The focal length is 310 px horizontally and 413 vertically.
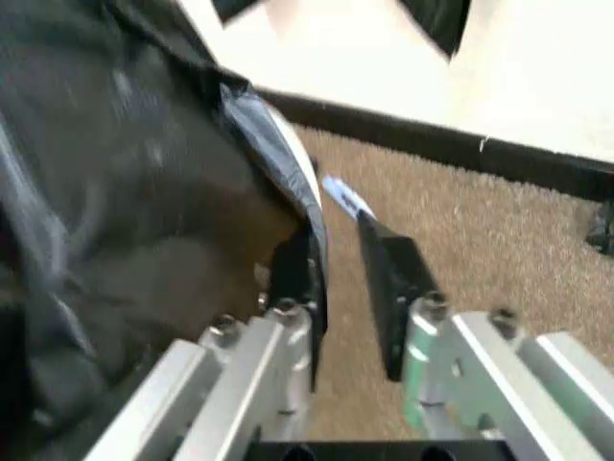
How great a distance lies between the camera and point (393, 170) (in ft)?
1.512

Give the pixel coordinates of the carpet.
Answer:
(479, 221)

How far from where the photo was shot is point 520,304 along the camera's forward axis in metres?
0.354

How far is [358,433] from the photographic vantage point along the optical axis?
1.219 ft

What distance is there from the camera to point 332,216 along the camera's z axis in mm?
487

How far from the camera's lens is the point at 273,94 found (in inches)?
20.98

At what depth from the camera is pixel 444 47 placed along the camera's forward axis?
0.835ft

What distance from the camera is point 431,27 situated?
25.5 centimetres

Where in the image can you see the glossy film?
(144, 212)

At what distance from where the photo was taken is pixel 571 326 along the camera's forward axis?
1.099 ft
